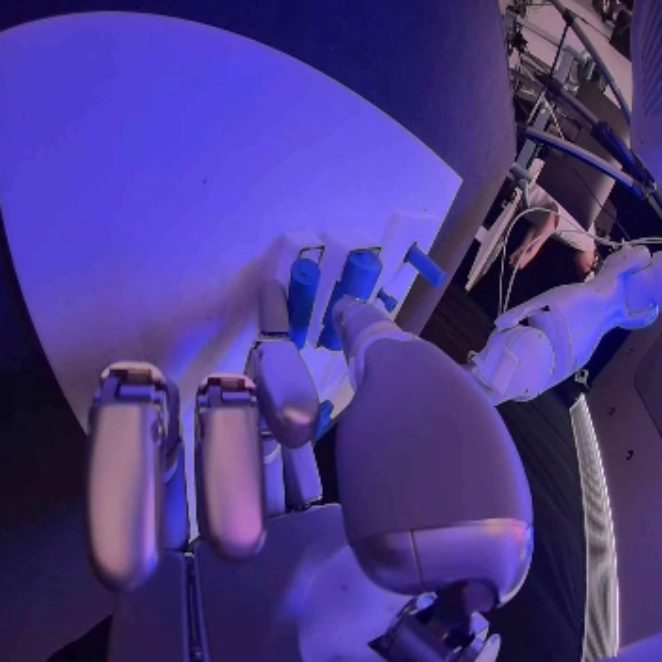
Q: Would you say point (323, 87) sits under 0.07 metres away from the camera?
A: nope
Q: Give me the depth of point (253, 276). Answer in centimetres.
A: 12.3 centimetres
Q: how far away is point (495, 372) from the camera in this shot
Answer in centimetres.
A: 30.0 centimetres
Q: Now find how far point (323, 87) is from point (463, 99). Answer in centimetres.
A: 18.0 centimetres
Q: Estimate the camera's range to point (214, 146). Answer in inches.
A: 2.9 inches
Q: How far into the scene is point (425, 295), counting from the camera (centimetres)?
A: 50.0 centimetres
